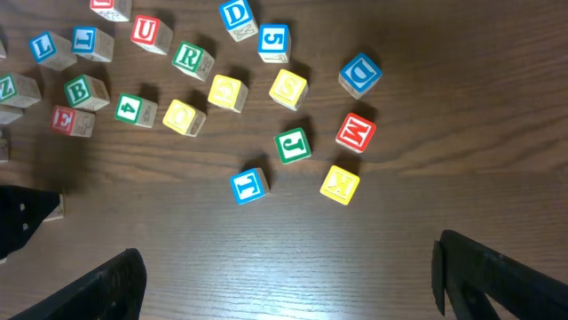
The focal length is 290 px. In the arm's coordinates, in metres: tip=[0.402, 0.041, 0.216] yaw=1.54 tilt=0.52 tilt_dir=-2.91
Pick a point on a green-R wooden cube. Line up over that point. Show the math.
Green-R wooden cube: at (293, 145)
Where the gripper would land: (312, 205)
Error right in the picture: about -0.017 m
Error up in the picture: about 0.063 m
Picture right, in the arm's axes = (cos(yaw), sin(yaw)) = (cos(1.54), sin(1.54)) = (0.031, 1.000)
Picture up, in the arm's axes = (-sin(yaw), cos(yaw)) = (-1.000, 0.031)
Move = error right * picture right + error up * picture up = -0.017 * (0.031, 1.000) + 0.063 * (-1.000, 0.031) = (-0.064, -0.015) m
Goal = tip + move = (0.402, 0.041) + (-0.064, -0.015) = (0.338, 0.026) m
Length of the move = sqrt((-0.064)^2 + (-0.015)^2) = 0.066 m
Lined up before the move (within 0.02 m)? 0.066 >= 0.02, so no
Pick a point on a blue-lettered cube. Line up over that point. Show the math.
Blue-lettered cube: at (50, 47)
Where the gripper would land: (312, 205)
Error right in the picture: about -0.304 m
Error up in the picture: about 0.182 m
Picture right, in the arm's axes = (cos(yaw), sin(yaw)) = (cos(1.54), sin(1.54)) = (0.031, 1.000)
Picture up, in the arm's axes = (-sin(yaw), cos(yaw)) = (-1.000, 0.031)
Move = error right * picture right + error up * picture up = -0.304 * (0.031, 1.000) + 0.182 * (-1.000, 0.031) = (-0.191, -0.298) m
Goal = tip + move = (0.402, 0.041) + (-0.191, -0.298) = (0.211, -0.257) m
Length of the move = sqrt((-0.191)^2 + (-0.298)^2) = 0.354 m
Lined up before the move (within 0.02 m)? 0.354 >= 0.02, so no
